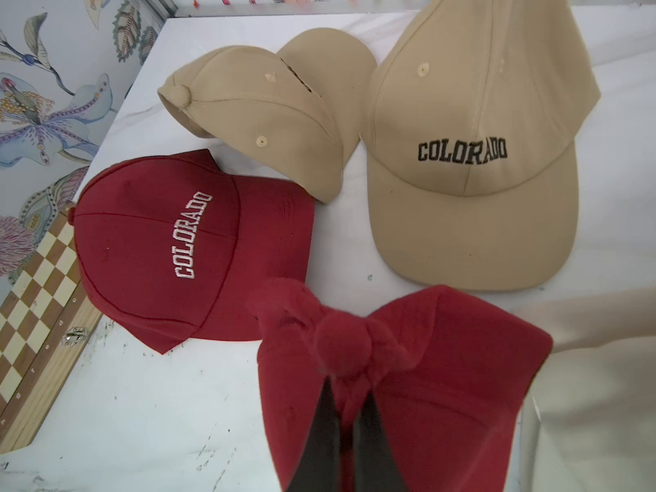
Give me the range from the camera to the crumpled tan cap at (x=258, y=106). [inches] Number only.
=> 8.4
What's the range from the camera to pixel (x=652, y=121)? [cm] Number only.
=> 20.7
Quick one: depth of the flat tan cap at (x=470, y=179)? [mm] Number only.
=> 206
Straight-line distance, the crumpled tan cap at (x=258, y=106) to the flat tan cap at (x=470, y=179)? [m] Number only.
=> 0.173
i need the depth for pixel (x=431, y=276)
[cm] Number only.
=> 22.4
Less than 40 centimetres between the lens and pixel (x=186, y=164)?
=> Yes.
